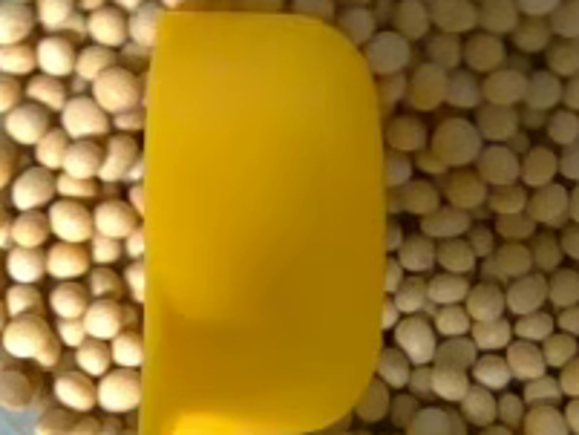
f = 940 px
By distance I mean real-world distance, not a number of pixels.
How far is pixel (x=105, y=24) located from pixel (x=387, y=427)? 8.0 cm
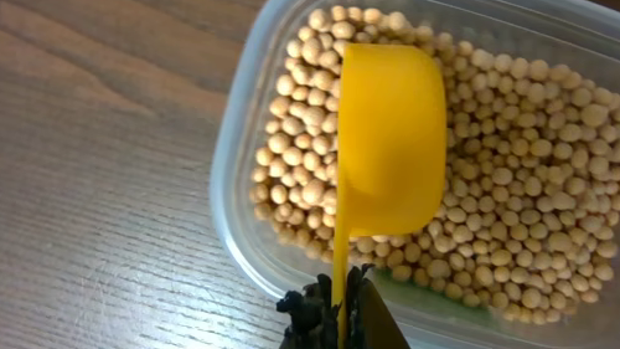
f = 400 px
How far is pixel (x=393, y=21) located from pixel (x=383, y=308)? 10.0 cm
